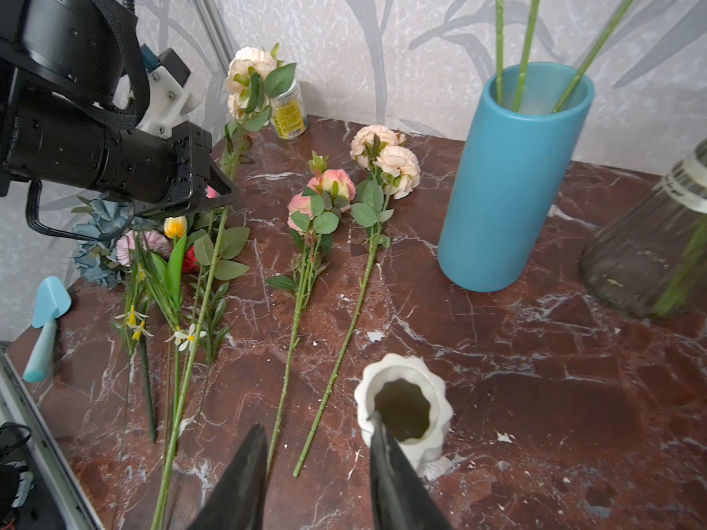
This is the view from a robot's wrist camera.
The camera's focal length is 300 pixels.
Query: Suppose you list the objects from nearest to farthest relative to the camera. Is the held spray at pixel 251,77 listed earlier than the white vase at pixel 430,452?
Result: no
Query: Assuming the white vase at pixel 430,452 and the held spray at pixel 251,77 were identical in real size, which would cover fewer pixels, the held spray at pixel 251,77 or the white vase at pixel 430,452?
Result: the held spray
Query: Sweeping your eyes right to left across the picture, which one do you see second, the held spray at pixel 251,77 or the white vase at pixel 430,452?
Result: the held spray
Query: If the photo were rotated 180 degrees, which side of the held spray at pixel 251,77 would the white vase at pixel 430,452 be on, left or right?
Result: left
